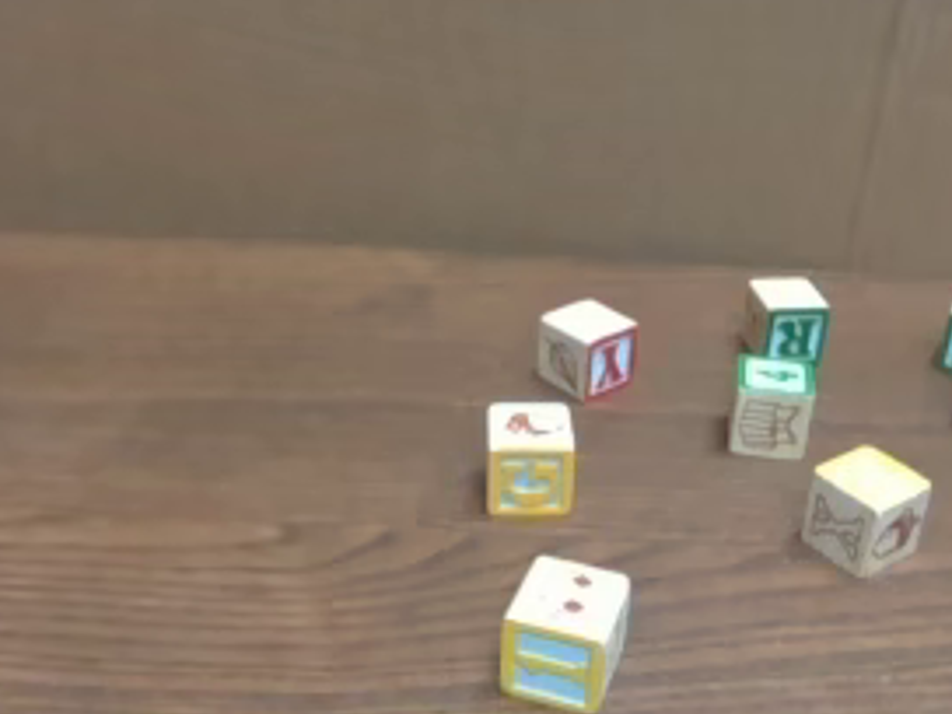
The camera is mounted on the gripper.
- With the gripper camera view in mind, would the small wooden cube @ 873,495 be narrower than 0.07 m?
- Yes
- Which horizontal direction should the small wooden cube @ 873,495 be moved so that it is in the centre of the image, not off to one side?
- Left
